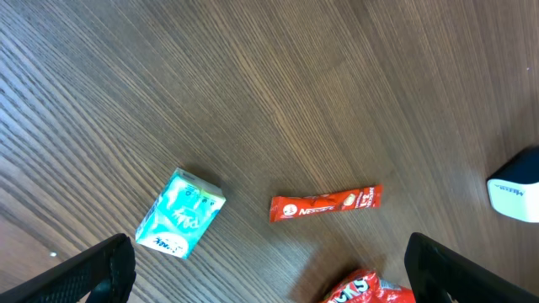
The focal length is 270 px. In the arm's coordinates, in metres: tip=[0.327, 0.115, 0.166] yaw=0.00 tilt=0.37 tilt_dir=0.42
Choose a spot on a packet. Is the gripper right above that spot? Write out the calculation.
Packet: at (289, 207)
Spot straight below the gripper: (204, 133)
Offset right in the picture ~ 0.083 m
Offset up in the picture ~ -0.087 m
Picture right, in the arm's axes = (cos(yaw), sin(yaw)) = (cos(0.00), sin(0.00)) = (1.000, 0.000)
Picture up, in the arm's axes = (-sin(yaw), cos(yaw)) = (0.000, 1.000)
Move = offset right * picture right + offset up * picture up = 0.083 * (1.000, 0.000) + (-0.087) * (0.000, 1.000) = (0.083, -0.087) m
Target = tip + move = (0.327, 0.115) + (0.083, -0.087) = (0.410, 0.028) m
Distance to move = sqrt(0.083**2 + (-0.087)**2) = 0.120 m
Lined up (within 0.02 m)? 0.120 >= 0.02, so no
